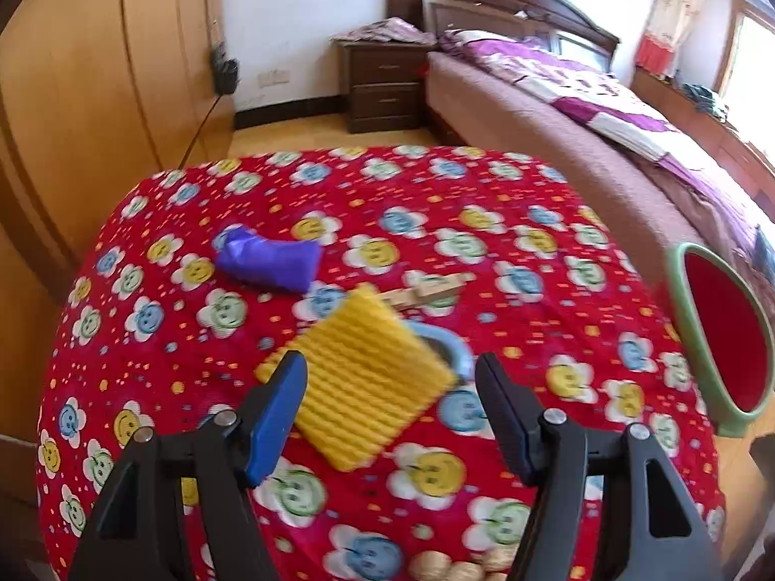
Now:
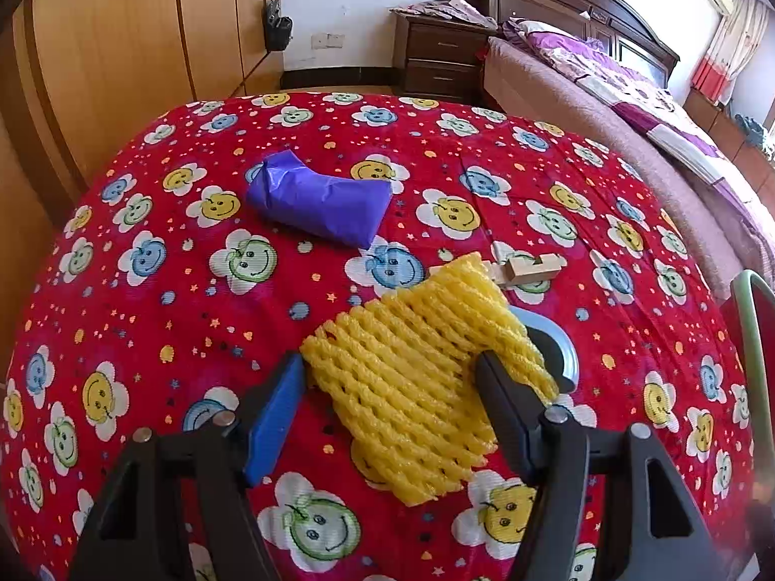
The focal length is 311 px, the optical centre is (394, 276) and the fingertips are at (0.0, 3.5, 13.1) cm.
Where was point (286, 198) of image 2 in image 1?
[246, 264]
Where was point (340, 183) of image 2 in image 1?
[284, 246]
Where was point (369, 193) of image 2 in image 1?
[305, 252]
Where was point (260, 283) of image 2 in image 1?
[237, 328]
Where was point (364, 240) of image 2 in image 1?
[303, 289]
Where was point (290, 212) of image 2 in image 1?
[251, 273]
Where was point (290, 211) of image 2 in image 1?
[251, 272]
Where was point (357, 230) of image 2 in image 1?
[298, 282]
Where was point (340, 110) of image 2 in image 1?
[282, 171]
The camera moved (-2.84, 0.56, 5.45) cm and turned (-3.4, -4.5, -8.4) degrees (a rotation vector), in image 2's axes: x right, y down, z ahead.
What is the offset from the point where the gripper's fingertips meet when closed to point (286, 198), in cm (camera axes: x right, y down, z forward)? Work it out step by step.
Same point in image 1: (246, 264)
Lens distortion: too large to triangulate
Depth by eye ≈ 14.6 cm
Right of the camera ≈ -5.4 cm
Down from the camera ≈ -3.9 cm
Offset = (right, down, depth) − fingertips = (-5.4, -3.9, 14.6) − (0.0, 3.5, 13.1) = (-5.4, -7.4, 1.5) cm
Between the fingers? no
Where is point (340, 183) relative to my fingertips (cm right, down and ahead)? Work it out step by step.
Same point in image 1: (284, 246)
Lens distortion: too large to triangulate
Depth by eye ≈ 15.1 cm
Right of the camera ≈ -2.7 cm
Down from the camera ≈ -4.7 cm
Offset = (right, down, depth) − fingertips = (-2.7, -4.7, 15.1) − (0.0, 3.5, 13.1) = (-2.7, -8.2, 2.0) cm
Between the fingers? no
